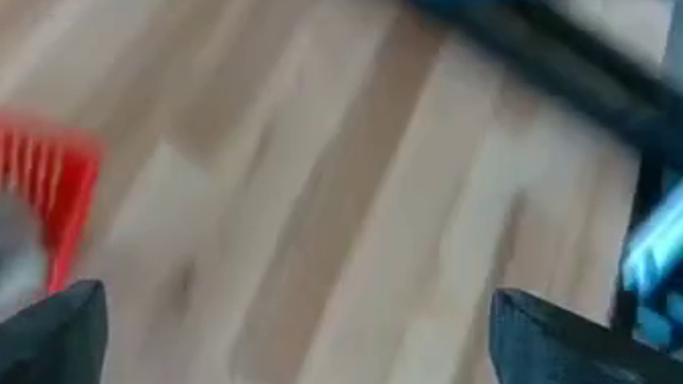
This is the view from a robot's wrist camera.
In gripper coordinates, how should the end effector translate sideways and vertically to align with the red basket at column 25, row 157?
Move the gripper 12.2 cm left and 3.3 cm down.
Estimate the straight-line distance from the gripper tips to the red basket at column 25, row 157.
25.4 cm in a straight line.
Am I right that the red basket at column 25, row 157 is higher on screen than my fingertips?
Yes.
